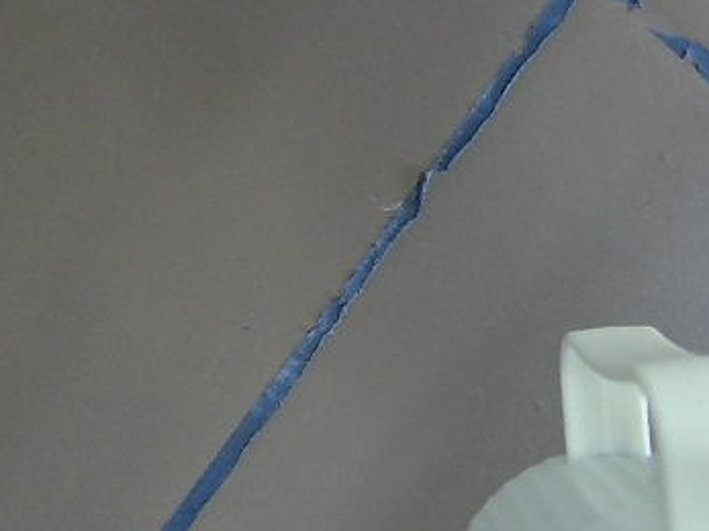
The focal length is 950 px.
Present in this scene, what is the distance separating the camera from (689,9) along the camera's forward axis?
39.4cm

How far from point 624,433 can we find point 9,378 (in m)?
0.281

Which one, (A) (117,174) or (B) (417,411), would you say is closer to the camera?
(A) (117,174)

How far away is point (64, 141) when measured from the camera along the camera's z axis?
1.207 ft

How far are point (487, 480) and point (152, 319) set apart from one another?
17.0cm

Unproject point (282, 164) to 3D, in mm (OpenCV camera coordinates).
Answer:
(-28, -41, 383)

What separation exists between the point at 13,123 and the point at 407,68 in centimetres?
15.2

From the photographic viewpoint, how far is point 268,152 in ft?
1.250

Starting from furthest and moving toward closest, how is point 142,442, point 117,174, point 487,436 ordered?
point 487,436 → point 142,442 → point 117,174

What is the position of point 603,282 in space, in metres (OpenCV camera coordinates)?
(0.112, 0.008, 0.421)

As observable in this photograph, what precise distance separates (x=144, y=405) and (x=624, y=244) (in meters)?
0.219

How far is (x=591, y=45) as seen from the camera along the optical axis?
0.391 meters

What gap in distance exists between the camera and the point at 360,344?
0.409m

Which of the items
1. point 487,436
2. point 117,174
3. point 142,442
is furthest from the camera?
point 487,436

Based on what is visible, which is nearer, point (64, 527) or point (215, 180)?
point (215, 180)

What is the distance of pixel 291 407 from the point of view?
0.412m

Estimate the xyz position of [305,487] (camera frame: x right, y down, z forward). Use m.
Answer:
(-0.022, 0.099, 0.423)

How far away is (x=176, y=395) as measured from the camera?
1.319ft

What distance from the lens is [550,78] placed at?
39.2 cm

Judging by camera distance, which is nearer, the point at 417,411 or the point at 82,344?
the point at 82,344

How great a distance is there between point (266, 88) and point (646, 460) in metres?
0.244

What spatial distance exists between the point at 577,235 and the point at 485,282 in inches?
1.80

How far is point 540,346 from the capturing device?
42.4 cm
